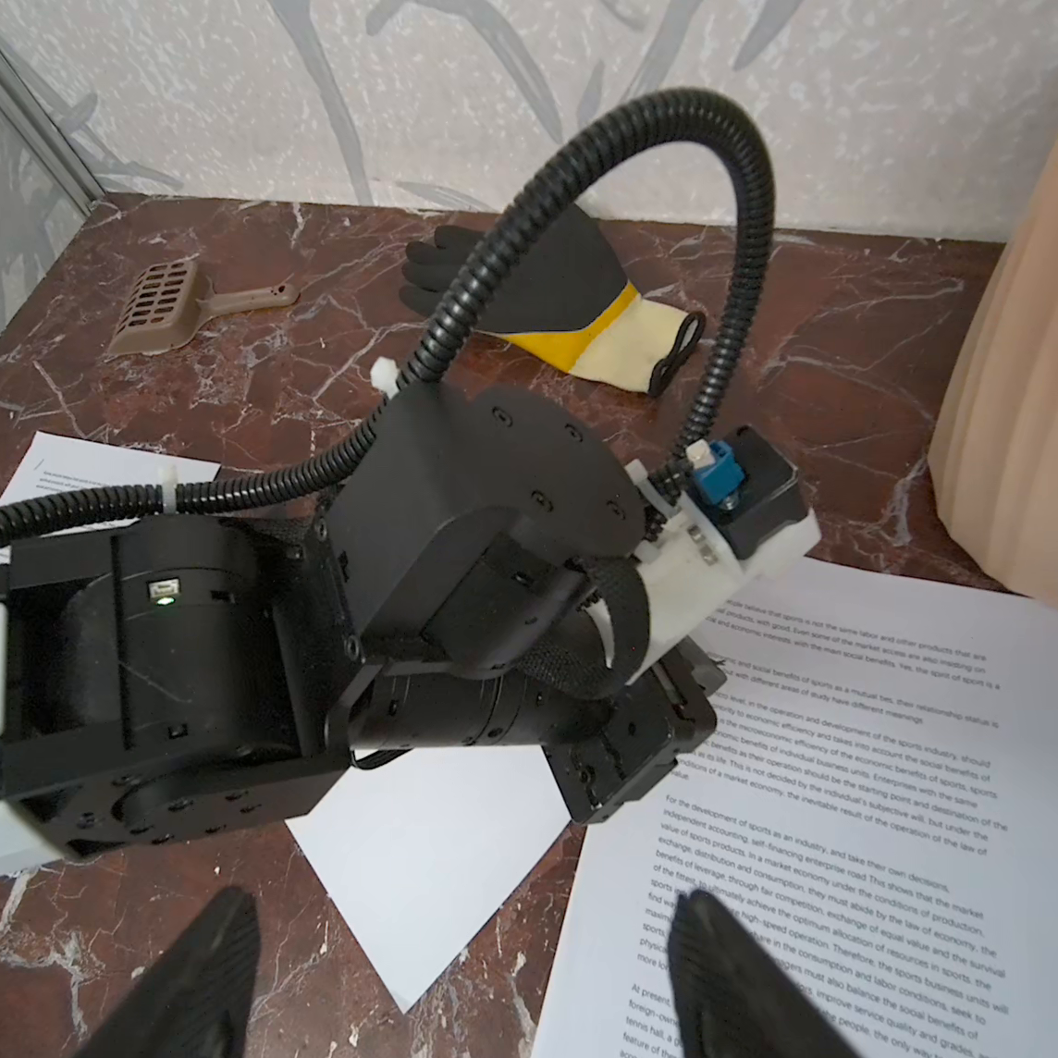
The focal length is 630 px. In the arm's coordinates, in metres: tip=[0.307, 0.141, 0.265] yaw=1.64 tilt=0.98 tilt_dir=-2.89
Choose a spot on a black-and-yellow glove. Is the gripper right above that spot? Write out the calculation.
Black-and-yellow glove: at (569, 306)
Spot straight below the gripper: (592, 920)
Offset right in the picture ≈ 0.019 m, ignoring height (the point only appears left of the landing spot because of the viewpoint)
Offset up in the picture ≈ 0.364 m
Picture right, in the arm's axes = (cos(yaw), sin(yaw)) = (cos(1.64), sin(1.64)) = (-0.069, 0.998)
Picture up, in the arm's axes = (-sin(yaw), cos(yaw)) = (-0.998, -0.069)
Move = offset right × picture right + offset up × picture up = 0.019 × (-0.069, 0.998) + 0.364 × (-0.998, -0.069) = (-0.365, -0.006) m
Target = tip + move = (0.307, 0.141) + (-0.365, -0.006) = (-0.058, 0.135) m
Distance to move = √((-0.365)² + (-0.006)²) = 0.365 m
Lined up (within 0.02 m)? 0.365 ≥ 0.02, so no
